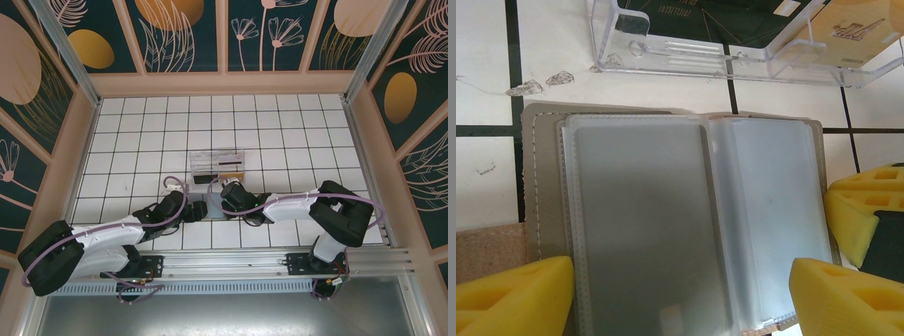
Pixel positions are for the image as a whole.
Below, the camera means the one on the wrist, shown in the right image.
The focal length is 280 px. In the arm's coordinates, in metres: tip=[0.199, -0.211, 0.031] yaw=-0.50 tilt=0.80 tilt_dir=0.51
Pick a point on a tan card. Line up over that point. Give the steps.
Tan card: at (856, 27)
Spot straight below the gripper: (665, 265)
Offset right in the image ≈ 0.106 m
Offset up in the image ≈ 0.125 m
Image right, in the arm's axes = (cos(yaw), sin(yaw)) = (cos(-0.50), sin(-0.50)) = (0.878, -0.479)
Image up, in the arm's axes = (-sin(yaw), cos(yaw)) = (0.479, 0.878)
Move = offset right × image right + offset up × image up = 0.106 × (0.878, -0.479) + 0.125 × (0.479, 0.878) = (0.153, 0.059) m
New position = tip + move = (0.199, -0.211) + (0.153, 0.059) = (0.352, -0.152) m
Length of the move = √(0.153² + 0.059²) = 0.164 m
Lined up already (within 0.02 m)? 0.164 ≥ 0.02, so no
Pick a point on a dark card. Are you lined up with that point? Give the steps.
Dark card: at (694, 15)
Spot straight below the gripper: (665, 265)
Offset right in the image ≈ 0.008 m
Offset up in the image ≈ 0.105 m
Image right, in the arm's axes = (cos(yaw), sin(yaw)) = (cos(-0.50), sin(-0.50)) = (0.878, -0.479)
Image up, in the arm's axes = (-sin(yaw), cos(yaw)) = (0.479, 0.878)
Move = offset right × image right + offset up × image up = 0.008 × (0.878, -0.479) + 0.105 × (0.479, 0.878) = (0.057, 0.088) m
New position = tip + move = (0.199, -0.211) + (0.057, 0.088) = (0.256, -0.123) m
Length of the move = √(0.057² + 0.088²) = 0.105 m
Lined up (within 0.02 m)? 0.105 ≥ 0.02, so no
